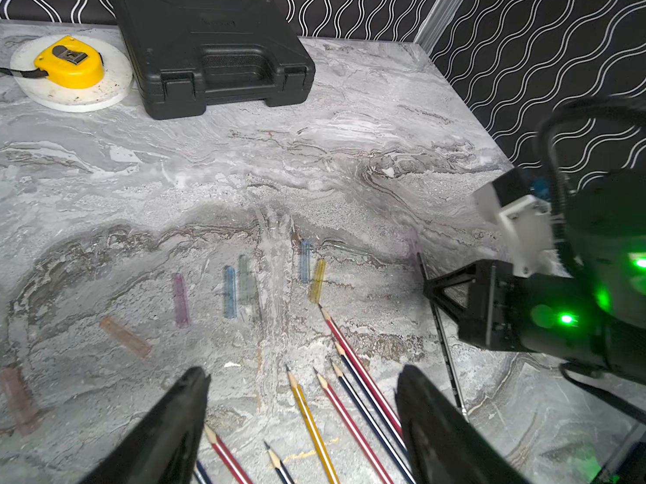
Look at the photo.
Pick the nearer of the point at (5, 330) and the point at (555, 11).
The point at (5, 330).
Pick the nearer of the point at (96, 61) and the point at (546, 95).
The point at (96, 61).
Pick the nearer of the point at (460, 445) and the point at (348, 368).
The point at (460, 445).
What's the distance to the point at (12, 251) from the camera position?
23.8 cm.
